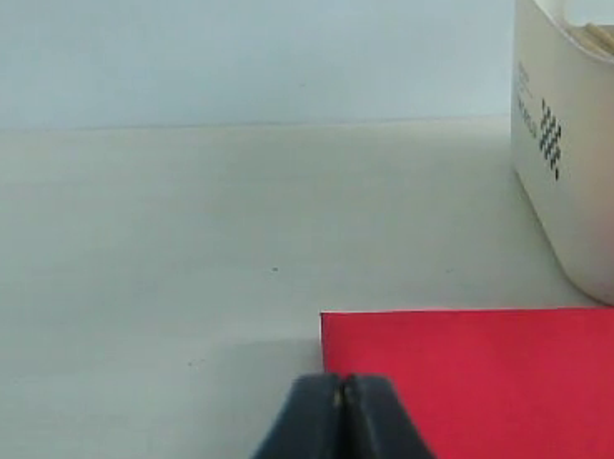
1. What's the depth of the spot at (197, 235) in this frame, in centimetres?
54.7
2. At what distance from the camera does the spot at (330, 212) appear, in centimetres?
56.7
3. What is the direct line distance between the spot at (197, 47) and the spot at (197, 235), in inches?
7.9
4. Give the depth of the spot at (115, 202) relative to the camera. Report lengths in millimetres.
594
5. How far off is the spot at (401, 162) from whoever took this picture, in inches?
24.8
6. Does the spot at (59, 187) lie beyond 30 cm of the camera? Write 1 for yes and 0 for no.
1
